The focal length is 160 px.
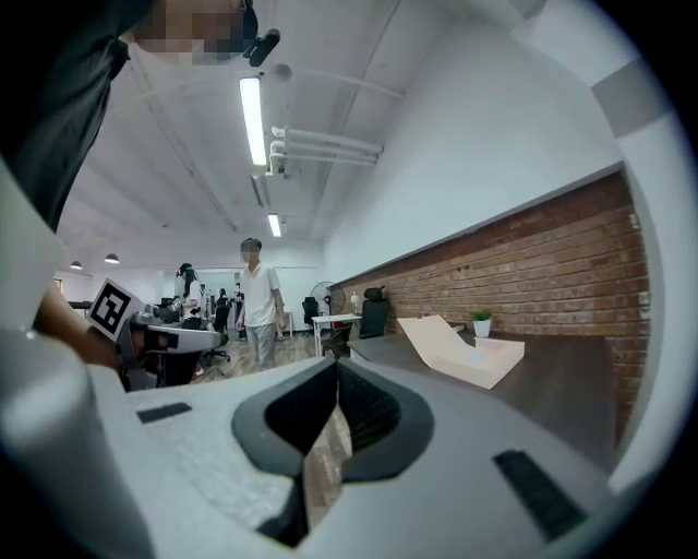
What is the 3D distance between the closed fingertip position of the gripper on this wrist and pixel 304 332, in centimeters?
524.2

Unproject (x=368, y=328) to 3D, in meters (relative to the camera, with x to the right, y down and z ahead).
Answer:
(0.319, 0.621, 2.047)

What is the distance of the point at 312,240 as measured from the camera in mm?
5376

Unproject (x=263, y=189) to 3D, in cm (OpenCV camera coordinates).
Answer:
(-132.1, -149.6, 239.3)

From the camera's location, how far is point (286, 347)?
345.2 cm

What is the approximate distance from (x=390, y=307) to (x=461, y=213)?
1374 millimetres

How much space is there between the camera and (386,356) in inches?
31.74

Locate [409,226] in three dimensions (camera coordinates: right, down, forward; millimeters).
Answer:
(619, -493, 1438)

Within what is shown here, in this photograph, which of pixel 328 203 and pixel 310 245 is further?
pixel 310 245

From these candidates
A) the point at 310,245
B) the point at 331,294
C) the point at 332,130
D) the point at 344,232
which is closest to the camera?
the point at 332,130

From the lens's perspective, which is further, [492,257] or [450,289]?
[450,289]

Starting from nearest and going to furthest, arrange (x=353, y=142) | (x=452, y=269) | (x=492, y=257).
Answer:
(x=492, y=257) → (x=452, y=269) → (x=353, y=142)

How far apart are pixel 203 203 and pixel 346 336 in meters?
4.537

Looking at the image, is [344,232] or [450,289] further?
[344,232]

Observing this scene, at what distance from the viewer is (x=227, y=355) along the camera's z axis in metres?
2.520

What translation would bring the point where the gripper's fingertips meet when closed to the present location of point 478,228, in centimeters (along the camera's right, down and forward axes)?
(92.9, -39.9, 81.0)

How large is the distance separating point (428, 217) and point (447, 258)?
36.4cm

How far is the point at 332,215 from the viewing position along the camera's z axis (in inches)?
160.47

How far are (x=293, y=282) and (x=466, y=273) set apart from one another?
4725 millimetres

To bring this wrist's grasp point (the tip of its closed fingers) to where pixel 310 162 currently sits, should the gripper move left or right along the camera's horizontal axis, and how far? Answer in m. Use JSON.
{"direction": "left", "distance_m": 0.546}

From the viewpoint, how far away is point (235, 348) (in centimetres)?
319.5

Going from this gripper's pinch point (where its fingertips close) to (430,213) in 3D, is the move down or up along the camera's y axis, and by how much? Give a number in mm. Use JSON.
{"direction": "up", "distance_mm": 583}

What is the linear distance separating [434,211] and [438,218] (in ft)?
0.269

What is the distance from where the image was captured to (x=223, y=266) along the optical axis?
4546mm

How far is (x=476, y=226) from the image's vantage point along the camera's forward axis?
0.851 meters

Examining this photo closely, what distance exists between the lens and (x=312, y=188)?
3127mm

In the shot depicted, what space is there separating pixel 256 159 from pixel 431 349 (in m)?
2.692
